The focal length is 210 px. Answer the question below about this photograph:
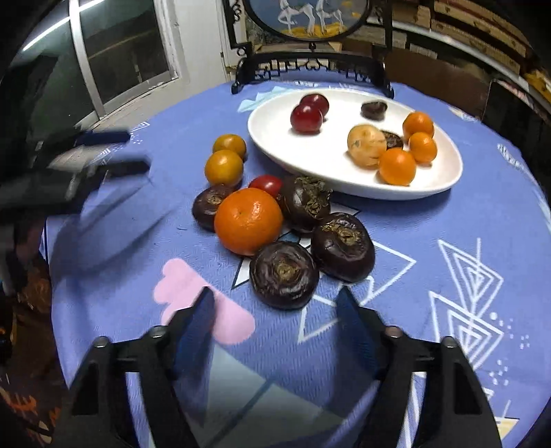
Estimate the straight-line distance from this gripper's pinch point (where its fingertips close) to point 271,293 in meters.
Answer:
0.02

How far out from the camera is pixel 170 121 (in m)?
0.35

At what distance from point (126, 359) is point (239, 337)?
0.07 metres

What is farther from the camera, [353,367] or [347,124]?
[347,124]

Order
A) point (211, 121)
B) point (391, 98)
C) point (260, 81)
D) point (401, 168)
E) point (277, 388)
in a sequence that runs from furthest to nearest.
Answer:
point (260, 81) → point (391, 98) → point (211, 121) → point (401, 168) → point (277, 388)

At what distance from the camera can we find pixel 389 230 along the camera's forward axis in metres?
0.15

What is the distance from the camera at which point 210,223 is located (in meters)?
0.15

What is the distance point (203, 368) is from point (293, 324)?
2.40 inches

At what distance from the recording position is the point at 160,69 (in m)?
0.89

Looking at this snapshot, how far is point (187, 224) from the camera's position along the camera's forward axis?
6.81 inches

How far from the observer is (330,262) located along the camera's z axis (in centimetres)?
12.1

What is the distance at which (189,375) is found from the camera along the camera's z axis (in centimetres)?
9.8

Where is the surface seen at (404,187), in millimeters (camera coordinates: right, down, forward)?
(91, -33, 128)

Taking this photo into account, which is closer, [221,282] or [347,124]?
[221,282]

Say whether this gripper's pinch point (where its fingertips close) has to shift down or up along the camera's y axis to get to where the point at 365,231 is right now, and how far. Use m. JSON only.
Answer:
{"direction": "up", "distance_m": 0.039}

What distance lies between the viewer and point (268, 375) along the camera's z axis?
9.9cm

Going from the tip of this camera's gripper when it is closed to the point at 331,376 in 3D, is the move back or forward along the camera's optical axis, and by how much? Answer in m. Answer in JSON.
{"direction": "back", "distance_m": 0.034}

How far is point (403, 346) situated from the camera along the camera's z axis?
0.06 meters

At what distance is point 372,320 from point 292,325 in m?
0.05

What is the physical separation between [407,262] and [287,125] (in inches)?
8.45

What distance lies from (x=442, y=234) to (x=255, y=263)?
0.16m

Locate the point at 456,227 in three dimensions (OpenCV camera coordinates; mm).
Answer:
(168, -7, 145)

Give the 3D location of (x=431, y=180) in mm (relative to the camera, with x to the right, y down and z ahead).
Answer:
(161, -56, 173)

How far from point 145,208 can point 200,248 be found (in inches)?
3.78

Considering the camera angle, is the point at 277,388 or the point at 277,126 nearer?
the point at 277,388

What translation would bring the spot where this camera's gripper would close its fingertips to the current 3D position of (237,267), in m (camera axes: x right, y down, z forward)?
(-0.028, -0.014, 0.015)

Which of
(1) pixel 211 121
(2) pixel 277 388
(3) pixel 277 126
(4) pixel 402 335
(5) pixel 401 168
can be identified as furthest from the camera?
(1) pixel 211 121
